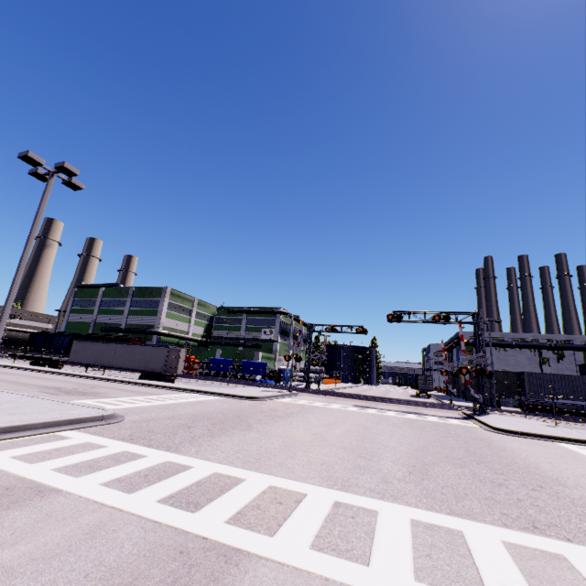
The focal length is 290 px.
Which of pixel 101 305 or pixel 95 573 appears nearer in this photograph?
pixel 95 573

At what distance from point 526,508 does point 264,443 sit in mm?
6929

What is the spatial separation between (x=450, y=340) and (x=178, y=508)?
59527 mm

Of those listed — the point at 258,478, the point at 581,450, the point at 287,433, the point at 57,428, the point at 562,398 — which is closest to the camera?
the point at 258,478

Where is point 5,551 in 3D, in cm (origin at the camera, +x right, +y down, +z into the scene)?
(-349, 314, 356)

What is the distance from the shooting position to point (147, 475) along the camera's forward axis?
6238 mm

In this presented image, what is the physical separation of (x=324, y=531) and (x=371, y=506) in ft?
4.95

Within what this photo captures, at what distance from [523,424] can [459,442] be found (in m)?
11.2

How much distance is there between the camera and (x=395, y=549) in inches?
171

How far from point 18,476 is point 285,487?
519cm

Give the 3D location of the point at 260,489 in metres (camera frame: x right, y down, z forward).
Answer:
(-0.67, 4.06, 6.06)

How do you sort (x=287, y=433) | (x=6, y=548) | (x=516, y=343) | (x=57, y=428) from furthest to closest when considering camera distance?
(x=516, y=343), (x=287, y=433), (x=57, y=428), (x=6, y=548)

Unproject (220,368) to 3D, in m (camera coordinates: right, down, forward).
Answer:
(-11.16, 11.59, 44.94)

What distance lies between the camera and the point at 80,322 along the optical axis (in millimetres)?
58531

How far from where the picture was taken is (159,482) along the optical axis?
5926 mm

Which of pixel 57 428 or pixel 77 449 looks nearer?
pixel 77 449

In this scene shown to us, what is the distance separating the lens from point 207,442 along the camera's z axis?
924 centimetres

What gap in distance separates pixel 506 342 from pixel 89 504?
53216 millimetres

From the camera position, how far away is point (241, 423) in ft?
42.1

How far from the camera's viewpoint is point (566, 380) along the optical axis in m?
28.2

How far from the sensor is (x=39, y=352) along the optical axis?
52281 mm

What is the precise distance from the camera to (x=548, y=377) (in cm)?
2872
